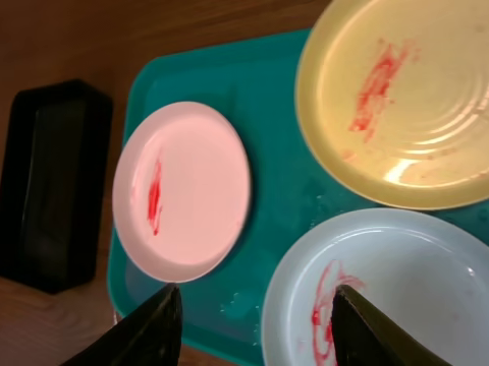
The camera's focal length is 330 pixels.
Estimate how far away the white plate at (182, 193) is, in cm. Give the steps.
True size: about 18.6 cm
Edge pixels: (181, 102), (181, 282)
Size in the image = 282 - 102 = 180 px
Depth = focal length * true size / size in the image = 330 * 18.6 / 180 = 34.1 cm
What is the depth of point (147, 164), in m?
0.383
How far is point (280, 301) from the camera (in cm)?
27.1
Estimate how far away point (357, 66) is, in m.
0.266
